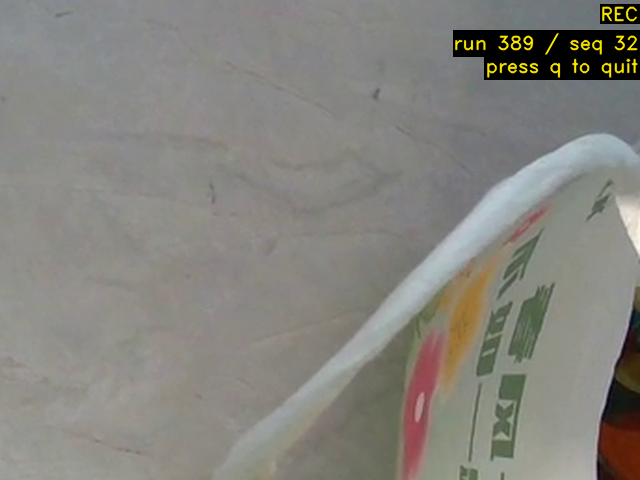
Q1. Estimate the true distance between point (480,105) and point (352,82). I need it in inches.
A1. Roughly 3.0 inches.

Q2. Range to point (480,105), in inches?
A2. Roughly 17.6 inches.

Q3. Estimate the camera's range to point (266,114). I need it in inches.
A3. Roughly 16.5 inches.

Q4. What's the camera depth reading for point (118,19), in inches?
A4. Roughly 16.6 inches.

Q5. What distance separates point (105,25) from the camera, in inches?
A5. Roughly 16.4 inches.

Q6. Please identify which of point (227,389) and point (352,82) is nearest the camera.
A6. Point (227,389).

